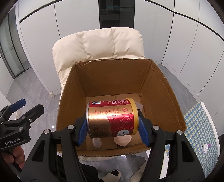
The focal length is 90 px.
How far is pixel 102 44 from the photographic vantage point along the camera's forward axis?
1.371ft

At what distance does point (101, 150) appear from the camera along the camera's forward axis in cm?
25.3

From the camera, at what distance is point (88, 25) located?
59.8cm

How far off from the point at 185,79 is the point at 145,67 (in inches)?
48.77

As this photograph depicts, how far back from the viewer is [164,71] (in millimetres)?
1267

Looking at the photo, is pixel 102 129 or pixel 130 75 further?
pixel 130 75

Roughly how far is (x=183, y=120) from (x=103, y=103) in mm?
202

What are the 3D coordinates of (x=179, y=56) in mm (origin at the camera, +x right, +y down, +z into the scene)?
(1056, -501, 981)

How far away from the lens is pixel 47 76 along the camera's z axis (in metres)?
0.764

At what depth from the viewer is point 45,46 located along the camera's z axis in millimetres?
539

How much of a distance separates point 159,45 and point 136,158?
4.864ft

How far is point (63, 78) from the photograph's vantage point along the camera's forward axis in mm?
378

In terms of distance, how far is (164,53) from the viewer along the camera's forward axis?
1.264 metres

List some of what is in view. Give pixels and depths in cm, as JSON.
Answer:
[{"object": "soft peach puff", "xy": [123, 140], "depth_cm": 28.8}, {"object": "red-and-gold metal tin", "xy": [110, 119], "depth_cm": 9.4}, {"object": "open corrugated cardboard box", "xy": [161, 89], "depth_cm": 26.7}, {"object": "padded cream armchair", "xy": [98, 46], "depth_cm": 41.7}]

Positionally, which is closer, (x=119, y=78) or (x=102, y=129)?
(x=102, y=129)

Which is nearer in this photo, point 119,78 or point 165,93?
point 165,93

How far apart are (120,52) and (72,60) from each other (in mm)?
267

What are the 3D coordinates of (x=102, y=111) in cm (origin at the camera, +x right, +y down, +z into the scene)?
(-1.1, 2.7, 9.9)
